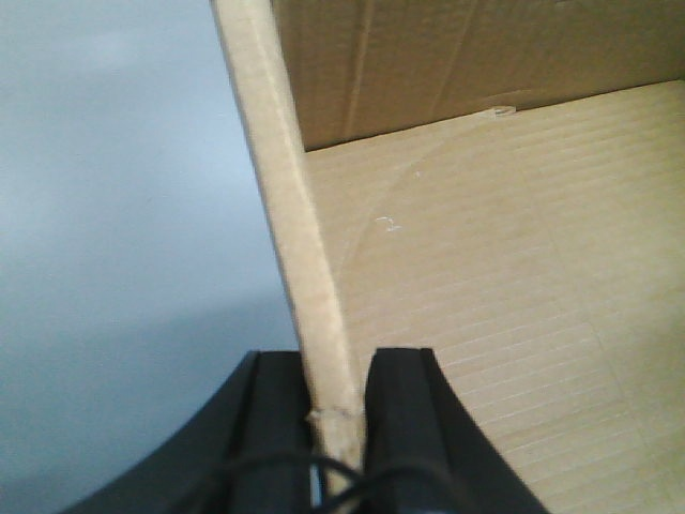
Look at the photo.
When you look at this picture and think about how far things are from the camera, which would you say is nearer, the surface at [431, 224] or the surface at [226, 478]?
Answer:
surface at [226, 478]
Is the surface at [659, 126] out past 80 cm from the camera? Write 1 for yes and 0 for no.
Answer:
0
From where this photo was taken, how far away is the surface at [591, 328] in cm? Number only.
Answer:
30.3
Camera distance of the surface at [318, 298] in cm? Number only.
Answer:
9.8
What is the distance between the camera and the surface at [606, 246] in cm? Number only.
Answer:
32.3
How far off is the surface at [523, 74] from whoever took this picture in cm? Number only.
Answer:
31.2
